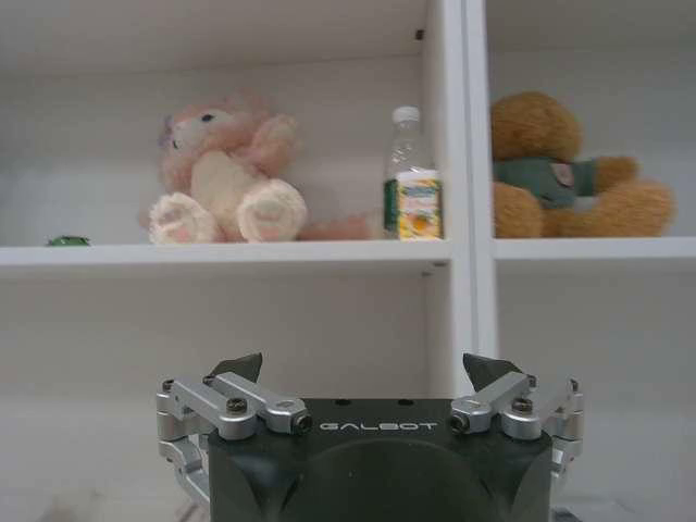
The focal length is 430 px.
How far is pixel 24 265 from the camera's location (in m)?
0.436

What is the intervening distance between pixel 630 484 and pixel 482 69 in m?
0.579

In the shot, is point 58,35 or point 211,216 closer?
point 211,216

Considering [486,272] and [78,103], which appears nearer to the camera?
[486,272]

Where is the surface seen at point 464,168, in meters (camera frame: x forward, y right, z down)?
(0.397, 0.113, -0.090)

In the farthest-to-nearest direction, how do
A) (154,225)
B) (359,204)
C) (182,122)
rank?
(359,204) > (182,122) > (154,225)

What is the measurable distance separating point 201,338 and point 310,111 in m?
0.388

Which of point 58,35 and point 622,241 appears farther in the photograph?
point 58,35

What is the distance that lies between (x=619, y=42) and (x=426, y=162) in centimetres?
39.0

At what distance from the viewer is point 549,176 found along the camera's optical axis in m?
0.531

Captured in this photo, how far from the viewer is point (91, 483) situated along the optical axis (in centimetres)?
63.7

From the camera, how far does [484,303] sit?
0.384 metres

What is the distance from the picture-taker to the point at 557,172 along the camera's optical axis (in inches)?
21.04

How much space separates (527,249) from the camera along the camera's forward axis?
1.264ft

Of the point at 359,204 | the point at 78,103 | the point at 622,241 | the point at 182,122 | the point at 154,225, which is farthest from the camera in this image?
the point at 78,103

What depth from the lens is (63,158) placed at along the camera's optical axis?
2.274 feet

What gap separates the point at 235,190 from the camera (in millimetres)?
530

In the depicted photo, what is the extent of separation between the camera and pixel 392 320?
0.624 metres

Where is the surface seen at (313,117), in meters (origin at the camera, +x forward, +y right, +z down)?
(0.662, -0.047, -0.228)

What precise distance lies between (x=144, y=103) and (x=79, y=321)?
36.3cm

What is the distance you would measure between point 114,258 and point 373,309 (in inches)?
13.78

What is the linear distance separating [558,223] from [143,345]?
0.606 m

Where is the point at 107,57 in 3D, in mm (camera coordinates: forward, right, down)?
(652, -366, -321)
